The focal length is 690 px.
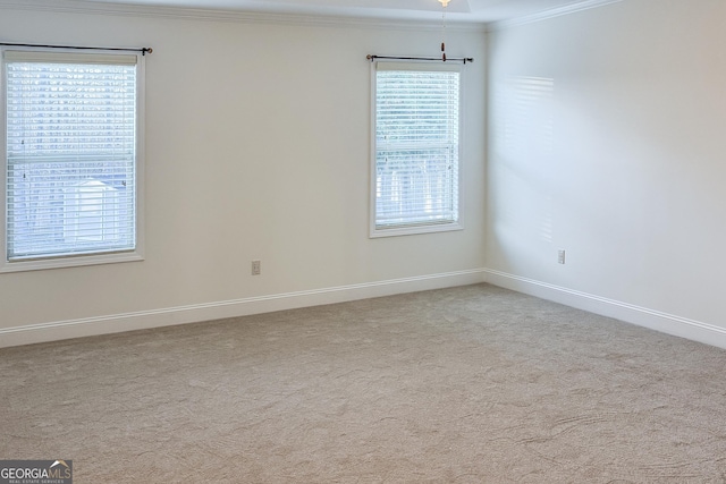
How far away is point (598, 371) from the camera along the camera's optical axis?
14.0 feet

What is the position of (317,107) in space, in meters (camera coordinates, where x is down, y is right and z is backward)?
(-1.14, -0.39, -5.83)

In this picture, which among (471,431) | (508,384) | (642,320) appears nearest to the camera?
(471,431)

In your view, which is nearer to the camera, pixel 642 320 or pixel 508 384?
pixel 508 384

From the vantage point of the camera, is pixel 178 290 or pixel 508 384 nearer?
pixel 508 384

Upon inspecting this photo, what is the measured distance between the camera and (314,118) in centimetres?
583

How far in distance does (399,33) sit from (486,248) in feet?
7.35

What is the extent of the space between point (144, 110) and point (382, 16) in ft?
7.02

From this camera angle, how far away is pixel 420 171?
21.2 feet

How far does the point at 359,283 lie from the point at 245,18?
244cm

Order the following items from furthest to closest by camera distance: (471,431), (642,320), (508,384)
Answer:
(642,320)
(508,384)
(471,431)

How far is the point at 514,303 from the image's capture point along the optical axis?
6.01m

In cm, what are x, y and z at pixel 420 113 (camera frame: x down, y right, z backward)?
(-119, 53, -637)

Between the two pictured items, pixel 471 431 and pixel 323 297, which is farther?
pixel 323 297

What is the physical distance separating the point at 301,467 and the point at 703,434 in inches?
77.0

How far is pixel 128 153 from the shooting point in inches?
203

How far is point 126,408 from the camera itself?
145 inches

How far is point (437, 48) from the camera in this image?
6340 millimetres

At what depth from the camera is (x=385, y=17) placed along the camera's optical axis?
5.89m

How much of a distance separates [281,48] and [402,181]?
1.63 m

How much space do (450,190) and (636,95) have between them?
201cm

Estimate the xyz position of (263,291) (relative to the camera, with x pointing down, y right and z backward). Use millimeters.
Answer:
(417, -830, -5758)

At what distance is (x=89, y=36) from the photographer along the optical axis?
16.1 feet
